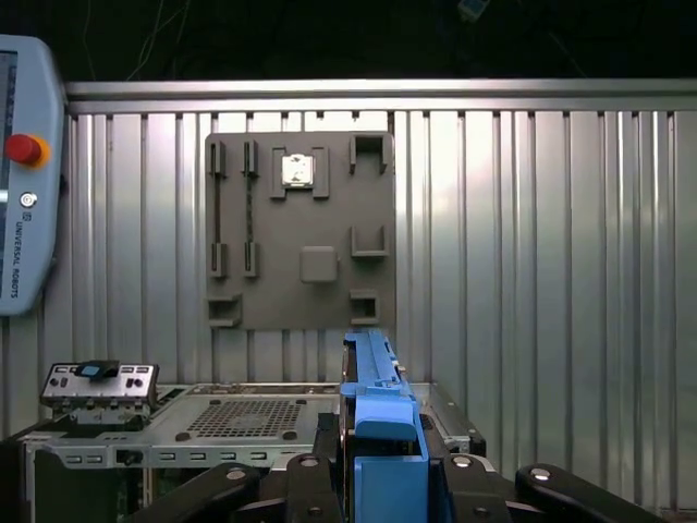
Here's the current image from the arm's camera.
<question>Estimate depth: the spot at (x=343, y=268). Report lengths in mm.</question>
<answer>474 mm.</answer>
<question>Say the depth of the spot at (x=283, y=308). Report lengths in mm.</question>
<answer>472 mm.</answer>
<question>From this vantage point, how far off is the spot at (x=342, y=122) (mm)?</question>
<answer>480 mm.</answer>
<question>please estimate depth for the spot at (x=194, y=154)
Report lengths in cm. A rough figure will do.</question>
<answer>48 cm.</answer>
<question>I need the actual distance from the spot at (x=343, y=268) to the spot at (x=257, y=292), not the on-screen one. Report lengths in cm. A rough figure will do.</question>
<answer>10 cm.</answer>
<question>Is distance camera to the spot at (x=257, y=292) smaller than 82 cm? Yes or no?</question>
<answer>Yes.</answer>
